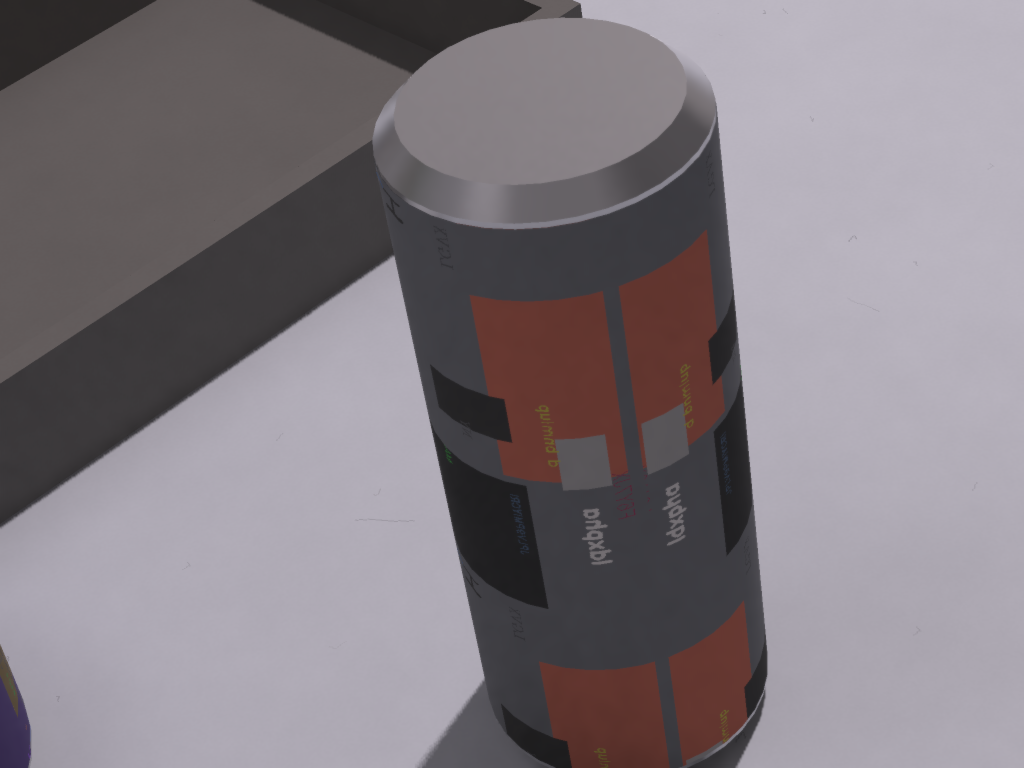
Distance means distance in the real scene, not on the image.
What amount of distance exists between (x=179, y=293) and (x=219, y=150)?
0.092 metres

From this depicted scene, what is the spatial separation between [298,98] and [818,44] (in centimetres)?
13.7

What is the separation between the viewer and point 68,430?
49.4 cm

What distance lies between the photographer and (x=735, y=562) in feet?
1.277

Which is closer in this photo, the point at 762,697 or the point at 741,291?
the point at 762,697

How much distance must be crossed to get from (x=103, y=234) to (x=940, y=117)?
20.9 centimetres

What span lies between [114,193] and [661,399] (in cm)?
26.0

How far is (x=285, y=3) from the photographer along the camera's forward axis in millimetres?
636

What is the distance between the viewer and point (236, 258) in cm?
50.9

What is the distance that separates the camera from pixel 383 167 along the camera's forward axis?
13.46 inches

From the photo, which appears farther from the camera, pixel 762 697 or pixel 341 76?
pixel 341 76

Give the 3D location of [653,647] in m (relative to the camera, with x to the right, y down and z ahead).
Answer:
(0.024, 0.045, 0.386)

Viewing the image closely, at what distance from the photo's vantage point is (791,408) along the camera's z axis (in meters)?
0.484

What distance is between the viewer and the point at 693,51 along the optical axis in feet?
1.952

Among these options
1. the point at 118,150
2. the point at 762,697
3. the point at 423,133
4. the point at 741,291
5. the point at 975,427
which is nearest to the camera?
the point at 423,133

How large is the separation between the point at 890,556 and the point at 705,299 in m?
0.116

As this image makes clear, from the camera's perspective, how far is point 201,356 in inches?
20.22

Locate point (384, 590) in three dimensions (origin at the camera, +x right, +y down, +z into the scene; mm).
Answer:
(-26, 42, 459)

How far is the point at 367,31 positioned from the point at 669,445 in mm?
287

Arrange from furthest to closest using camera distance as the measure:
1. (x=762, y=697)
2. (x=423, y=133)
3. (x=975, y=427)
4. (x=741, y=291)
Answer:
(x=741, y=291) → (x=975, y=427) → (x=762, y=697) → (x=423, y=133)

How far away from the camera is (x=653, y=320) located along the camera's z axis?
344 millimetres

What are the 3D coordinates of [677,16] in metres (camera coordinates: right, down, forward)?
(0.045, -0.099, 0.609)
